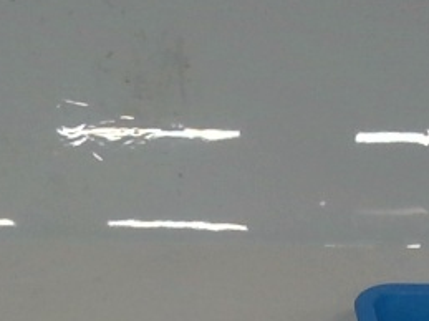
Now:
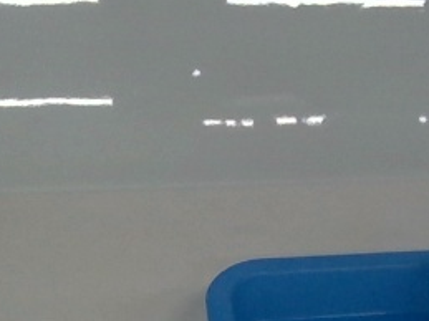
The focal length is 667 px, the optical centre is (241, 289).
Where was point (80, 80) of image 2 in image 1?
[259, 164]
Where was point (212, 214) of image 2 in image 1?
[355, 264]
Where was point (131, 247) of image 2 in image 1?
[293, 282]
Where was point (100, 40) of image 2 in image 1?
[276, 136]
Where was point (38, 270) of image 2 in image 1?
[225, 292]
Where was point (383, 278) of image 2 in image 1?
out of view
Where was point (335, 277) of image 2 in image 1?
out of view
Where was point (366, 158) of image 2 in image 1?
out of view
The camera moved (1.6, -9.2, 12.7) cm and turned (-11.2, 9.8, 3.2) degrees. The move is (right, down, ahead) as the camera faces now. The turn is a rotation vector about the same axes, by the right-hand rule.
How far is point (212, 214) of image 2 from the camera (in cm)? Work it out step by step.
Match in image 1: (355, 264)
Lens distortion: small
Without the rotation = (355, 264) rotated by (11.2, -9.8, -3.2) degrees = (236, 129)
Shift in y = 129 − 214 = -85 px
Pixels from centre = 129 − 289 = -160 px
Depth = (focal length × move down − pixels from centre × move ahead) ÷ shift = (667 × (-9.2) − (-160) × 12.7) ÷ (-85) = (-6136.4 − (-2032)) ÷ (-85) = -4104.4 ÷ (-85) = 48.3 cm
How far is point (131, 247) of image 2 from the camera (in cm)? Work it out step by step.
Match in image 1: (293, 282)
Lens distortion: small
Without the rotation = (293, 282) rotated by (11.2, -9.8, -3.2) degrees = (174, 150)
Shift in y = 150 − 247 = -97 px
Pixels from centre = 150 − 289 = -139 px
Depth = (focal length × move down − pixels from centre × move ahead) ÷ shift = (667 × (-9.2) − (-139) × 12.7) ÷ (-97) = (-6136.4 − (-1765.3)) ÷ (-97) = -4371.1 ÷ (-97) = 45.1 cm
